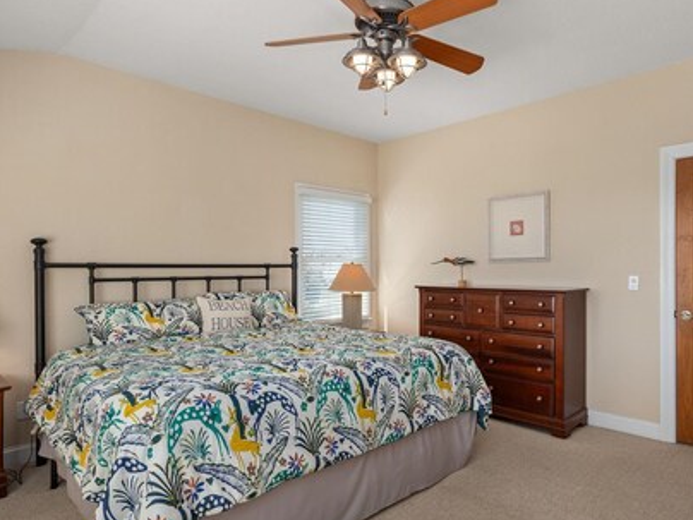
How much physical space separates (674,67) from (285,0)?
2.80m

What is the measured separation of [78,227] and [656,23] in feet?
13.5

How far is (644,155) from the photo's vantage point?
11.6ft

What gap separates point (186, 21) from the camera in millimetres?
3123

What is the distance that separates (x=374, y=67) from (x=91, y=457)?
213 cm

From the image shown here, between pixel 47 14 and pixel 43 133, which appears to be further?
pixel 43 133

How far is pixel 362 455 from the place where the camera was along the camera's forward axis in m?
2.49

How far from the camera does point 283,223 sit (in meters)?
4.91

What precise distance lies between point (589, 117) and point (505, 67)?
92cm

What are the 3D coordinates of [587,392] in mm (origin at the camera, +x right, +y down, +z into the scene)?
(2025, 1106, 3852)

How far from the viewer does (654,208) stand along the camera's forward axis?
11.3 ft

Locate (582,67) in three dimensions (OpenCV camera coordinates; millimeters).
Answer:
(1773, -1433, 3498)

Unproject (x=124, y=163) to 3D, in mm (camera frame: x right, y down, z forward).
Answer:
(-1665, -732, 4043)

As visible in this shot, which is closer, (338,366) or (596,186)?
(338,366)

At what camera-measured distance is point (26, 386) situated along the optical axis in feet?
11.8

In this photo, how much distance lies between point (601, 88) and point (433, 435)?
3.04m

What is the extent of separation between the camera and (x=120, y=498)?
1.87 meters

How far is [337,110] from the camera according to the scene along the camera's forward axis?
4671 mm

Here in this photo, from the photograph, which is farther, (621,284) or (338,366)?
(621,284)

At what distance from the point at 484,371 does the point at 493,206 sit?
157 centimetres

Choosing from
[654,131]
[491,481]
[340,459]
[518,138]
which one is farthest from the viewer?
[518,138]

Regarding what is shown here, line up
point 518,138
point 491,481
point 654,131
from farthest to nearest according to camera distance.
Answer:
point 518,138 → point 654,131 → point 491,481

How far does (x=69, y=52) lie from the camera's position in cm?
372
